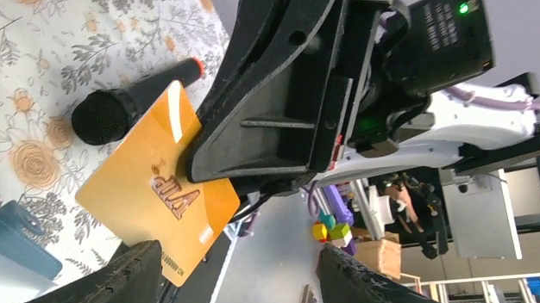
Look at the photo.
Q1. Relative to my gripper, is the tan-gold credit card on the left or the right? Answer in a sentence.
A1. Measured against the claw, the tan-gold credit card lies left.

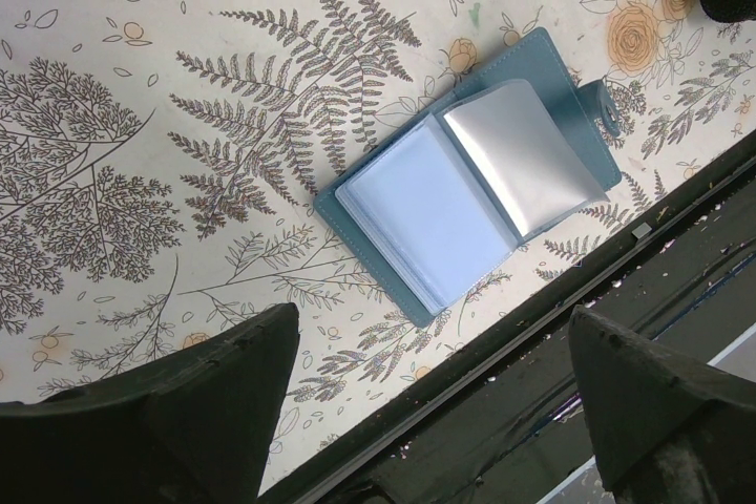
Q2. Relative to my gripper, is the card holder near (578, 107) on the left or the right? Answer in a sentence.
A2. Measured against the claw, the card holder near (578, 107) lies right.

